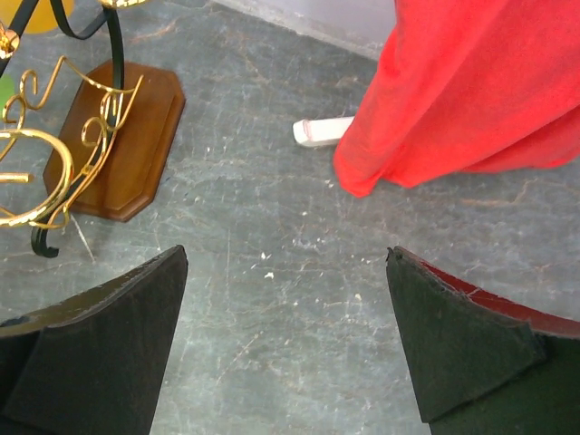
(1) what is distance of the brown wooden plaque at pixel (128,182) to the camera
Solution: 431 mm
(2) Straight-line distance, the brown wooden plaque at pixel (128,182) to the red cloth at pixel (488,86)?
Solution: 394 mm
